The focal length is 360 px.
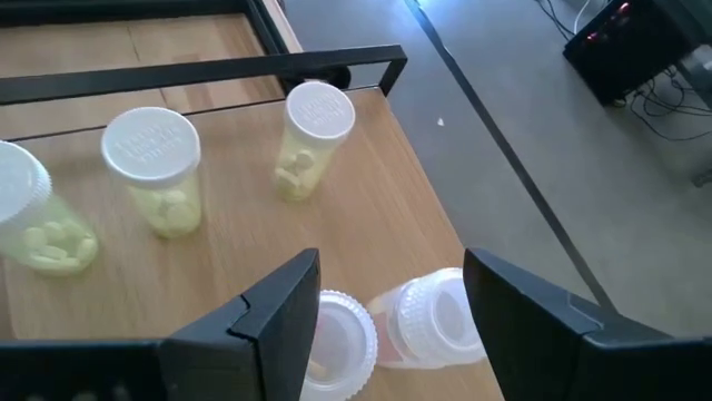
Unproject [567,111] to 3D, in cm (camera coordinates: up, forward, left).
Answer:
(51.2, 207.8, -118.8)

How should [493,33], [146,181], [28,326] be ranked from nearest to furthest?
[146,181] < [28,326] < [493,33]

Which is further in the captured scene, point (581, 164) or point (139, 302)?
point (581, 164)

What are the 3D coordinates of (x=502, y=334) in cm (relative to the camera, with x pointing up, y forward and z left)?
(-3.1, 8.3, -3.2)

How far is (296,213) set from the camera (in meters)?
0.179

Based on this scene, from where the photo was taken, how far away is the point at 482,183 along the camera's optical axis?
1.623 metres

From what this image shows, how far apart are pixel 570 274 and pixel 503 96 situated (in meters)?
0.969

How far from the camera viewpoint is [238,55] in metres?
0.384

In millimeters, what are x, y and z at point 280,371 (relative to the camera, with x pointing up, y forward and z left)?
(-33, 69, 16)

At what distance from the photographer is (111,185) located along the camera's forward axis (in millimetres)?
155

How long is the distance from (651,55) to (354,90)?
2.504m

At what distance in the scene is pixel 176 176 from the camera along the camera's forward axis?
0.108 meters

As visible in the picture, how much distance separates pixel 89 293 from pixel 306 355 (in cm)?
10.3

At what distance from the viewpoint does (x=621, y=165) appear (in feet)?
6.705

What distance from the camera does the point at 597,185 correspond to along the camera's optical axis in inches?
74.65

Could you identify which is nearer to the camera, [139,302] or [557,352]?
[557,352]

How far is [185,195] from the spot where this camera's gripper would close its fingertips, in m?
0.075

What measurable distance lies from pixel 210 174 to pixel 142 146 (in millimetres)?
66

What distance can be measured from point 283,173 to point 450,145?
1565mm

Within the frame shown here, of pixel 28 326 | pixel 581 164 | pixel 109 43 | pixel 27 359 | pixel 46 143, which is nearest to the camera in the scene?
pixel 27 359

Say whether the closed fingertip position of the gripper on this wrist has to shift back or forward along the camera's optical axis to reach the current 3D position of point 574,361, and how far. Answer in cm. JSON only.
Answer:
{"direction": "back", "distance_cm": 4.9}

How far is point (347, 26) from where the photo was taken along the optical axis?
1.753m

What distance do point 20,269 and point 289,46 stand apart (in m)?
0.334

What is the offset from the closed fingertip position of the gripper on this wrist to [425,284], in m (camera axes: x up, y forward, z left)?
(-0.010, 0.013, -0.011)

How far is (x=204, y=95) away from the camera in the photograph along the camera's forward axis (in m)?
0.350

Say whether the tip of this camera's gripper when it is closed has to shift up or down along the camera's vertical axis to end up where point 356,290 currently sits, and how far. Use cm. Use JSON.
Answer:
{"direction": "down", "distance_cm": 2.5}

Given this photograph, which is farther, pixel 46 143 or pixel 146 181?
pixel 46 143
